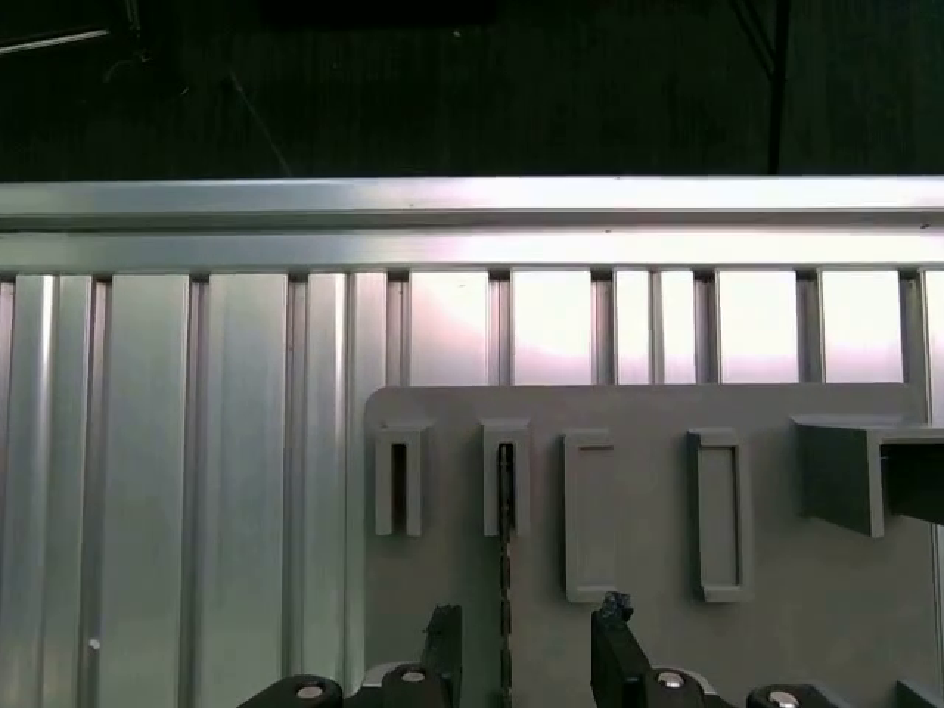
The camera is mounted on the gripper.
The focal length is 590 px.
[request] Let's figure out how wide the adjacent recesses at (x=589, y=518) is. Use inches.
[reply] 0.7 inches.
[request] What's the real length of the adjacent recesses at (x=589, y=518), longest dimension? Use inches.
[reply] 2.4 inches.
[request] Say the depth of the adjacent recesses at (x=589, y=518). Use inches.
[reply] 8.2 inches.
